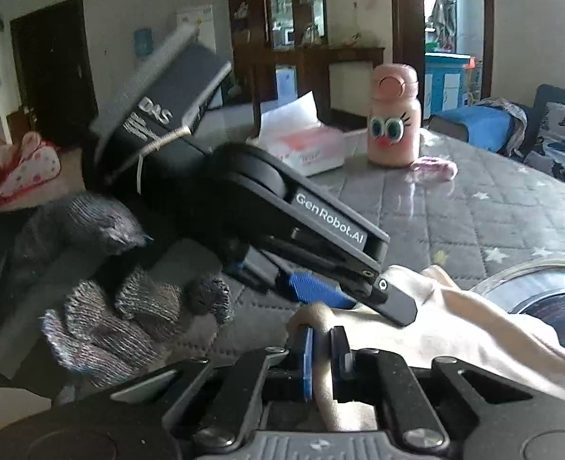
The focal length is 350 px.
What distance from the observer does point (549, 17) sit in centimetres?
126.0

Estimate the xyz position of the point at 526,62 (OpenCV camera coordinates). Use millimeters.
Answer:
(1357, -995, 1506)

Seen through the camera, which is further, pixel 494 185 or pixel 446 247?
pixel 494 185

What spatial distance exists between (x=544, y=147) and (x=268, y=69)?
3526 mm

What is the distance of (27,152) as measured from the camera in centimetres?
310.1

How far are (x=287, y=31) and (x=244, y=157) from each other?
456.0 cm

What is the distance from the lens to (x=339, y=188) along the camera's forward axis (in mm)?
472

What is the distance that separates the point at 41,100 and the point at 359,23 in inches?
156.39

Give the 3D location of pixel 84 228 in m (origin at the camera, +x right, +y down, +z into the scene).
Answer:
(-0.083, -0.001, 0.132)

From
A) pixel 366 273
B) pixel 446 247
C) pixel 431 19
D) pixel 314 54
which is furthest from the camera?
pixel 431 19

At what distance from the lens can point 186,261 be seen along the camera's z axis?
163 millimetres

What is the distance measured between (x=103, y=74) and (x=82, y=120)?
662 mm

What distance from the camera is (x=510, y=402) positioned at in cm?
5.7

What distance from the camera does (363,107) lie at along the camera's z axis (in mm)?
2937

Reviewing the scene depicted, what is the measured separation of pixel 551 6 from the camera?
1.216m

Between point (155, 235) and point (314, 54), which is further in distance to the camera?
point (314, 54)

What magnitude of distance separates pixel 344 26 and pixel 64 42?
357.1 cm

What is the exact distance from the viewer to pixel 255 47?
4.270 meters

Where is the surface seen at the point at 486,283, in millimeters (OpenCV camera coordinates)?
(182, 47, 279)

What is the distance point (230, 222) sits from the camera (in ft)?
0.512

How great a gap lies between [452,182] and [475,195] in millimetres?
49

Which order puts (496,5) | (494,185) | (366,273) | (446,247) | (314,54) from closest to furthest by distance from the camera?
(366,273), (446,247), (494,185), (496,5), (314,54)

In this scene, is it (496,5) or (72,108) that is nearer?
(496,5)
